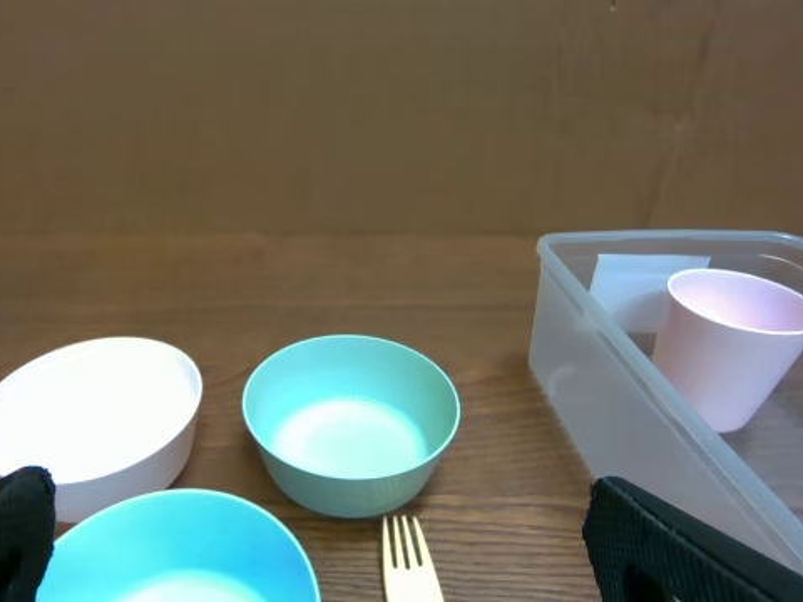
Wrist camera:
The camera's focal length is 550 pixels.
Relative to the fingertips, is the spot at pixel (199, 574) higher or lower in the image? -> lower
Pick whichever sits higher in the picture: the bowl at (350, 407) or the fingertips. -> the bowl at (350, 407)
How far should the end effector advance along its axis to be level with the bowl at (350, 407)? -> 8.5in
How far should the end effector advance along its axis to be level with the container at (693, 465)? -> 3.8in
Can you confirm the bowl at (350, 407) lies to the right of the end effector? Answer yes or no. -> yes
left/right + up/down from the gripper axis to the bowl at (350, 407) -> 0.7in to the right, 5.7in down
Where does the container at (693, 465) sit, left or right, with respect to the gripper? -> right
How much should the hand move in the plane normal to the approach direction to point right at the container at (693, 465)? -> 5.9in to the right, 3.2in down
